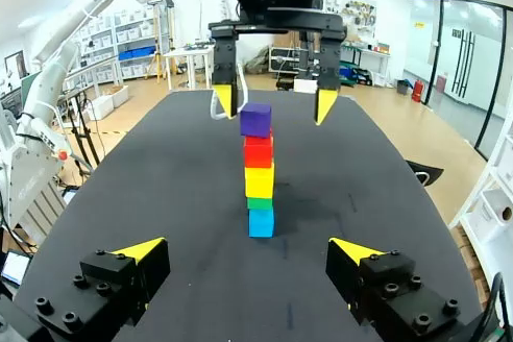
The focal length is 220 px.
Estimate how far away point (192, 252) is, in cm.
25.1
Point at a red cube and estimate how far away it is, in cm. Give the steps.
Pixel: (257, 146)
Edges: (258, 138), (258, 167)
Span in pixels = 167 − 138 = 29 px
Real span ≈ 3.1 cm
Distance from the camera = focal length × real span / span in pixels = 220 × 3.1 / 29 = 23.5 cm
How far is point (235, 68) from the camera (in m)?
0.206
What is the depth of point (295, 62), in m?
3.432
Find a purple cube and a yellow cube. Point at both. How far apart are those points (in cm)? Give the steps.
Purple cube: pixel (254, 115), depth ≈ 22.5 cm
Yellow cube: pixel (260, 179), depth ≈ 24.1 cm
Offset in the image plane ≈ 6.8 cm
Depth offset = 24.1 − 22.5 = 1.6 cm
Total distance = √(offset in the image plane² + depth offset²) = √(6.8² + 1.6²) = 7.0 cm
